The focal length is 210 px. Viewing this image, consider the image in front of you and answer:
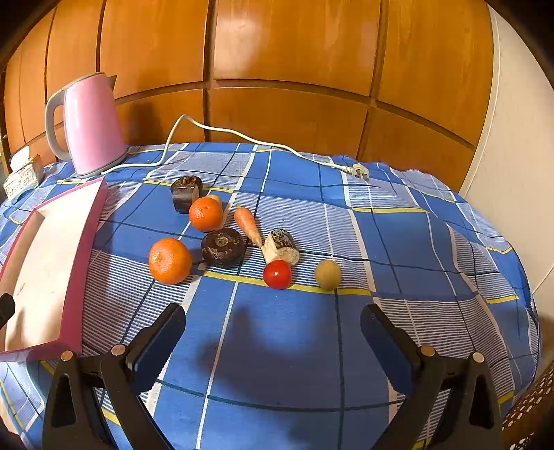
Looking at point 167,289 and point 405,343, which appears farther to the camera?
point 167,289

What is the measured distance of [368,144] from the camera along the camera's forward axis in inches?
17.82

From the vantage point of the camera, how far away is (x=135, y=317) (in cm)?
14.7

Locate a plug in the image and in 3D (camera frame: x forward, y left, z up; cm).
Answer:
[358,170], at (37.4, -16.7, 13.8)

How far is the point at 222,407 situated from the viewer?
10.7cm

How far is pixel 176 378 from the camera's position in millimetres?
117

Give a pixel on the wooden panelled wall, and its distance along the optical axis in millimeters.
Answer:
(294, 62), 342 millimeters

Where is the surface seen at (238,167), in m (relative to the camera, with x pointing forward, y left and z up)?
(0.375, 0.064, 0.138)

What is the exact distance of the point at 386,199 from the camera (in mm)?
303

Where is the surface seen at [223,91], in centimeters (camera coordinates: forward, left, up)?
(40.1, 11.6, 35.3)

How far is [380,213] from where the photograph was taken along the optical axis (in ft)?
0.986

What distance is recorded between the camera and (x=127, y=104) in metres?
0.399

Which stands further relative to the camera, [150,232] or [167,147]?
[167,147]

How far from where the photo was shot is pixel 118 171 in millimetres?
341

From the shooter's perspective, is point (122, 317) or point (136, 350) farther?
point (122, 317)

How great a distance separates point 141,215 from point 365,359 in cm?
30.6

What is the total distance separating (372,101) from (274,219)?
1.299 ft

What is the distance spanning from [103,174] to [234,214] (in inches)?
14.01

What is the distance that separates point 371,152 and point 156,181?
0.490m
